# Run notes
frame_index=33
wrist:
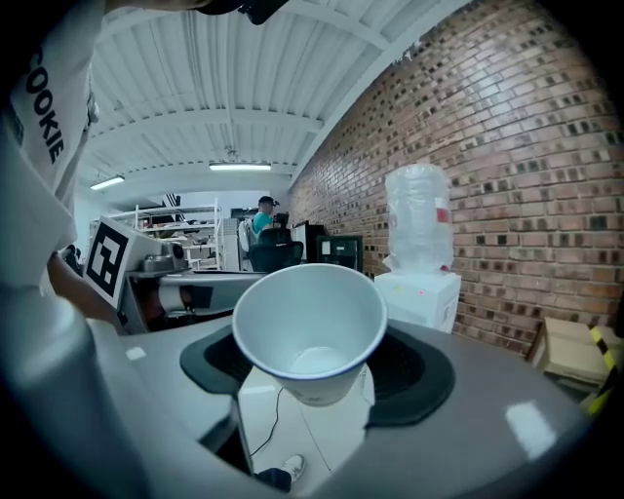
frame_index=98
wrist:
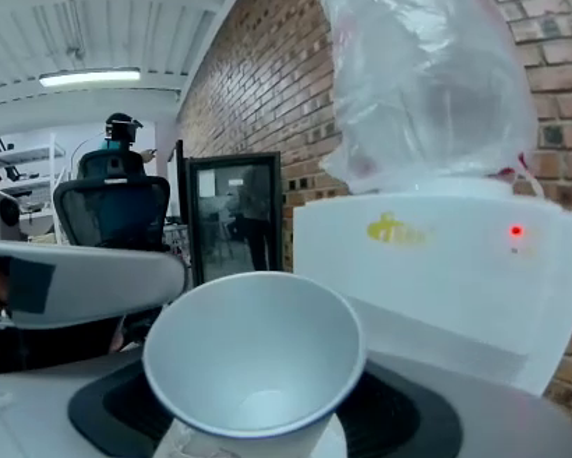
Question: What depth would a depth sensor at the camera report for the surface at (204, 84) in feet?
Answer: Approximately 5.6 ft

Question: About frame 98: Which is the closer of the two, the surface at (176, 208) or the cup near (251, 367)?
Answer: The cup near (251, 367)

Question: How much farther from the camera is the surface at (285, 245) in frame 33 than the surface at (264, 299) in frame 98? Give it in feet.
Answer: 3.7 ft

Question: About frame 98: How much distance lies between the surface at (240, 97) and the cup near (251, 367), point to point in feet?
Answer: Approximately 4.7 ft

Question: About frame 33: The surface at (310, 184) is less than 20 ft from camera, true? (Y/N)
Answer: Y

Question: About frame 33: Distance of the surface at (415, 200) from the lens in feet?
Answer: Approximately 1.5 ft

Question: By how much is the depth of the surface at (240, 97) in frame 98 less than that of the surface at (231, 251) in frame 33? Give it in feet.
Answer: 7.3 ft

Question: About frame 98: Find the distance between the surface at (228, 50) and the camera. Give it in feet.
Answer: Approximately 4.1 ft

